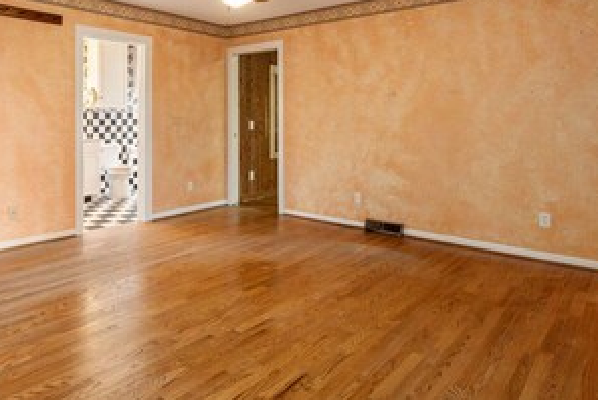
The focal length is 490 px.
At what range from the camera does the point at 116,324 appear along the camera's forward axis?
9.04 feet

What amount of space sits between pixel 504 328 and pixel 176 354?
178 centimetres

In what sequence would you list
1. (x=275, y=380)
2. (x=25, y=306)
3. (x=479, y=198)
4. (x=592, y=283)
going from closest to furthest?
(x=275, y=380) → (x=25, y=306) → (x=592, y=283) → (x=479, y=198)

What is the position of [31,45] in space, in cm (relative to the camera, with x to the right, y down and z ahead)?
(-239, -136, 388)

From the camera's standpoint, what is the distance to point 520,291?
12.2 feet

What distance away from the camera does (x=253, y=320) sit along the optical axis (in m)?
2.95

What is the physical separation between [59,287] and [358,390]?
204 cm

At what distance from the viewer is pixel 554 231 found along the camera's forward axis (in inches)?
174

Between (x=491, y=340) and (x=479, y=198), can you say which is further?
(x=479, y=198)

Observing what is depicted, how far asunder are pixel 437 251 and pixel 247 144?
9.59 ft

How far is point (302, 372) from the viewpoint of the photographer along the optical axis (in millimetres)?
2435

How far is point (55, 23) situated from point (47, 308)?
2.63 m

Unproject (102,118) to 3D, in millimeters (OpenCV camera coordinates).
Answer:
(-2793, -1153, 6487)

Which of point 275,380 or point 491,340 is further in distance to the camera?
point 491,340

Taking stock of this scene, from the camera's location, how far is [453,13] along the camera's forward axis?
450 centimetres

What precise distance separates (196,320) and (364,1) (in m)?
3.56

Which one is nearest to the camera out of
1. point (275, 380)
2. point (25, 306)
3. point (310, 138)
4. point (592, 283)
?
point (275, 380)

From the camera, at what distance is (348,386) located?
7.74 feet

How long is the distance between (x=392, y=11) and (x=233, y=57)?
7.02 feet

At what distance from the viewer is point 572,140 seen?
13.9 feet

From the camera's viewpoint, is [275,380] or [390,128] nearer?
[275,380]

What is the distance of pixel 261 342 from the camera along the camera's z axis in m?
2.69

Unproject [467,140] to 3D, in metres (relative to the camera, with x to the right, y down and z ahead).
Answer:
(1.42, -0.58, 4.65)
